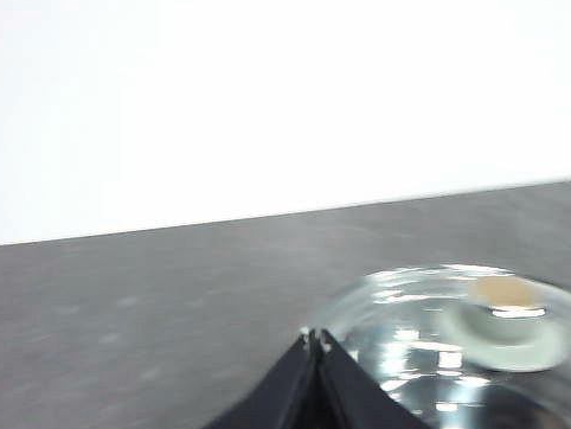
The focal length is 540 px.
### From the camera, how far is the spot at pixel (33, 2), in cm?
66.6

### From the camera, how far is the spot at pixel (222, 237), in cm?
77.1

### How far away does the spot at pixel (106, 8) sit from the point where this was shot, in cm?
68.8

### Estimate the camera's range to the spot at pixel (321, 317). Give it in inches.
14.7

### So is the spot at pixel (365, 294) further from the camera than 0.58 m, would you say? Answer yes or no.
no

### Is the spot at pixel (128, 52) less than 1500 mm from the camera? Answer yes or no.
yes

